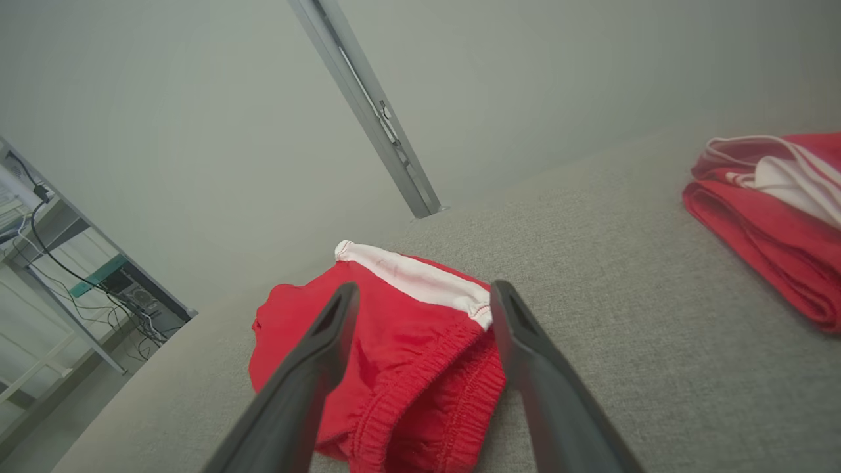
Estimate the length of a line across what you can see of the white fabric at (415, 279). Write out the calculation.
Real size ≈ 2.7 cm
Opposite edges: (409, 295), (423, 262)
Size in the image = √((423 - 409)² + (295 - 262)²) = 36 px
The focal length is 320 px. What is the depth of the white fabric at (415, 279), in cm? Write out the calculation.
Distance = focal length · real size / size in the image = 320 · 2.7 / 36 = 24.0 cm
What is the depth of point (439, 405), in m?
0.146
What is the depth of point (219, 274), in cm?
100.3
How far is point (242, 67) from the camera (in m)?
0.611
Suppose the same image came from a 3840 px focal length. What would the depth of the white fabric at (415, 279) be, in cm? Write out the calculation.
Distance = focal length · real size / size in the image = 3840 · 2.7 / 36 = 288.0 cm
